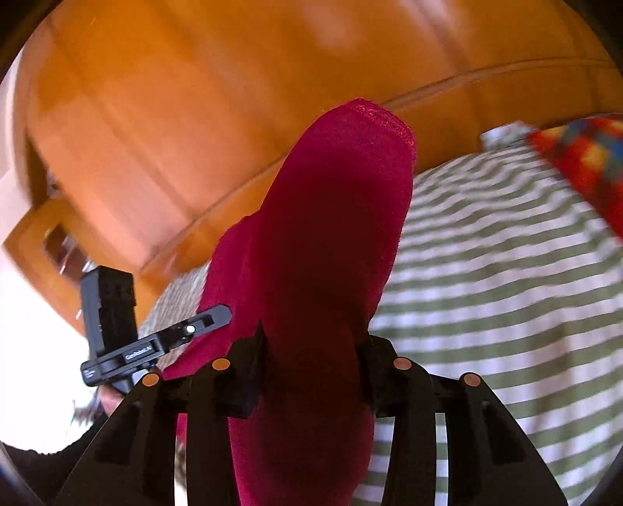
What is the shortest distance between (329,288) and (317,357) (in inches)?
1.31

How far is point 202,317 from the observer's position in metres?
0.199

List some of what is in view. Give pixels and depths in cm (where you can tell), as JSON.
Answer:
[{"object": "green-and-white checked bedcover", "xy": [506, 280], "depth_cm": 18.1}, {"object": "multicoloured plaid cloth", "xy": [588, 160]}]

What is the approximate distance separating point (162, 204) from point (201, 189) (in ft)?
0.641

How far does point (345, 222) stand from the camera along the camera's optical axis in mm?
121

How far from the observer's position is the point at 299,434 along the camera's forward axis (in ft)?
0.235

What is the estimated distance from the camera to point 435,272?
0.808ft

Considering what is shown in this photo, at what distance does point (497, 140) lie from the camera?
0.314 metres

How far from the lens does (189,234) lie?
0.738m

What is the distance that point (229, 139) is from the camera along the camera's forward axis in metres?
0.477

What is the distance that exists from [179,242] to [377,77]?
2.647 feet

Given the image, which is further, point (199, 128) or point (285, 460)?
point (199, 128)

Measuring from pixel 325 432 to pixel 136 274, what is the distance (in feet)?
4.469

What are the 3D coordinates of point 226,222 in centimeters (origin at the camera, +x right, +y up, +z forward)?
(-26.1, 12.4, 67.1)

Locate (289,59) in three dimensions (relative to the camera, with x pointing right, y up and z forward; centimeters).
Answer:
(-4.7, 38.9, 32.6)

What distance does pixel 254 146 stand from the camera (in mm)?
485

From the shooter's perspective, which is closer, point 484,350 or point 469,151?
point 484,350

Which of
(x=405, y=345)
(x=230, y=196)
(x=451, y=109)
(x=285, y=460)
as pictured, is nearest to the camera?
(x=285, y=460)
